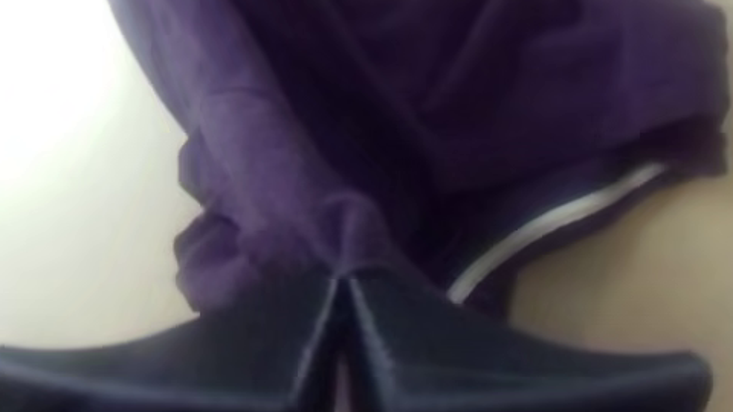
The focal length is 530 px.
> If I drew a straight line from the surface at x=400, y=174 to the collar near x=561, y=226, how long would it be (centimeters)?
around 8.0 cm
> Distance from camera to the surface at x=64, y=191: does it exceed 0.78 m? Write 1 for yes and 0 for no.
0
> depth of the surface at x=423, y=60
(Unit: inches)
around 9.9 in
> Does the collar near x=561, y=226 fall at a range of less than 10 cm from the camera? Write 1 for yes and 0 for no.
0
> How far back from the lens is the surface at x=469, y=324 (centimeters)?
around 6.8 cm
